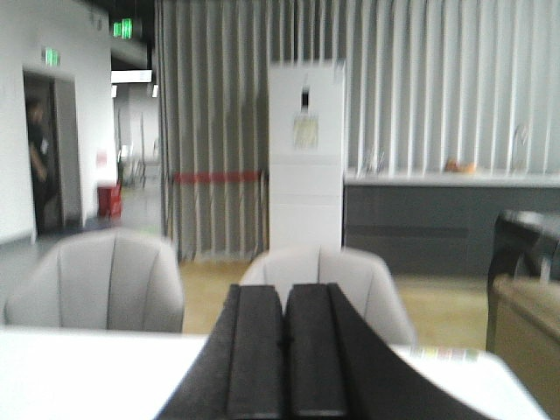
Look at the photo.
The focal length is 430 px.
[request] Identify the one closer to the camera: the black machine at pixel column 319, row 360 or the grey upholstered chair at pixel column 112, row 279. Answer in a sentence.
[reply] The black machine is nearer the lens.
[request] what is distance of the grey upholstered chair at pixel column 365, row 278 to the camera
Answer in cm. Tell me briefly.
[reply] 109.3 centimeters or so.
